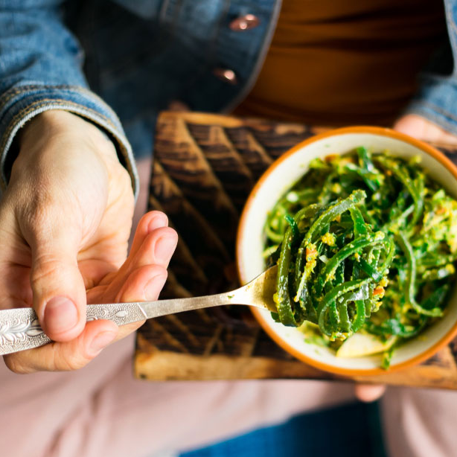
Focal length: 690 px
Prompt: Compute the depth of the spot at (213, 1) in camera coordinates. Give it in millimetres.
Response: 452 mm

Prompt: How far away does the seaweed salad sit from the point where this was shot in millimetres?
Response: 361 mm

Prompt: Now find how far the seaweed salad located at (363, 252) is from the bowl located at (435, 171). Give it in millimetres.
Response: 71 mm

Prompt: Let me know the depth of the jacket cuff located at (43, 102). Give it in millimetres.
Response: 400 mm

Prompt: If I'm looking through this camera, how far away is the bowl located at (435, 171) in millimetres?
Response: 391 mm

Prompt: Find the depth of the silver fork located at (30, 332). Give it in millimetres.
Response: 336 mm

